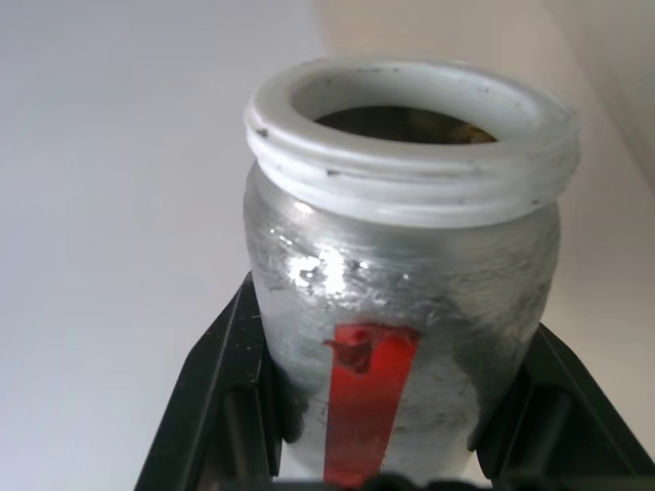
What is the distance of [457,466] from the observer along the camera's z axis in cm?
7.3

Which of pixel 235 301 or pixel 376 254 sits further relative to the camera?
pixel 235 301

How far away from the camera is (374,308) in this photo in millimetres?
53

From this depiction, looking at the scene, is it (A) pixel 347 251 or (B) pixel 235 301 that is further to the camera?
(B) pixel 235 301

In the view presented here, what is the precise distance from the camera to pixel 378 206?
51mm

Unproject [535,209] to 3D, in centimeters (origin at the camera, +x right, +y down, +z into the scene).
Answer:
(2.9, -0.5, 5.5)

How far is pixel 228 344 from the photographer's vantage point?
0.211 feet

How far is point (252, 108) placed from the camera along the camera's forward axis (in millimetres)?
56

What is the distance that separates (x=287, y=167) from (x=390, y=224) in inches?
0.60

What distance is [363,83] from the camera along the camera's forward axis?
61 millimetres

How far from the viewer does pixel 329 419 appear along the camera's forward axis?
61 mm

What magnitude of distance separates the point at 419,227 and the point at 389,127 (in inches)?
0.85

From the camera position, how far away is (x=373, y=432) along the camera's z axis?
0.061 metres

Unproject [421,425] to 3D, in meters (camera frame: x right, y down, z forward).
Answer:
(0.014, 0.027, 0.060)

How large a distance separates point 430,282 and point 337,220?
14mm

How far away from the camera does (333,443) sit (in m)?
0.065

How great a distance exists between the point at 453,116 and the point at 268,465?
6.5cm

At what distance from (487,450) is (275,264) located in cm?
5.1

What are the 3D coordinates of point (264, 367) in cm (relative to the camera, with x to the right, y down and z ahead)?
(-1.0, 1.9, 6.2)
